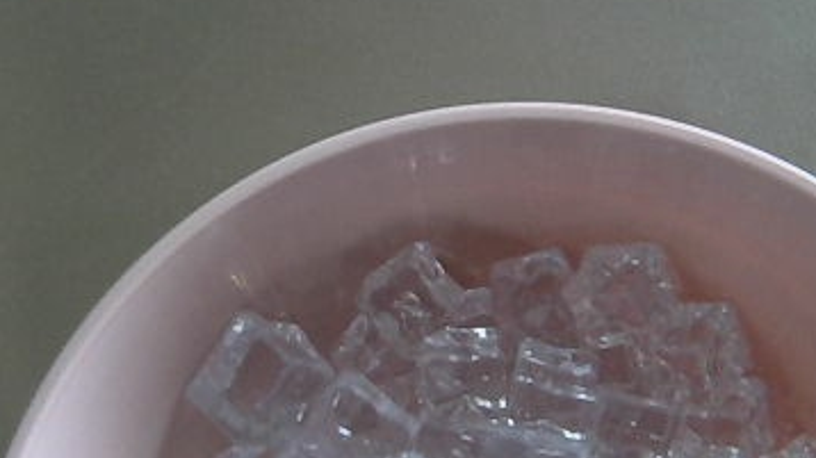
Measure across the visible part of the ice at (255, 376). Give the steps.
Actual span ≈ 2.5 cm
Opposite edges: (215, 348), (305, 410)
Apparent span = √((305 - 215)² + (410 - 348)²) = 109 px
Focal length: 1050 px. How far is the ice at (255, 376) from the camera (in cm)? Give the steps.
Depth = focal length × actual span / apparent span = 1050 × 2.5 / 109 = 24.1 cm
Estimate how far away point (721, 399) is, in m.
0.243
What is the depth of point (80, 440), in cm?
21.1
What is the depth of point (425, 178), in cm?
21.7
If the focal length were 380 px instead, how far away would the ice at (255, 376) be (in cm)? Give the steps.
Depth = focal length × actual span / apparent span = 380 × 2.5 / 109 = 8.7 cm
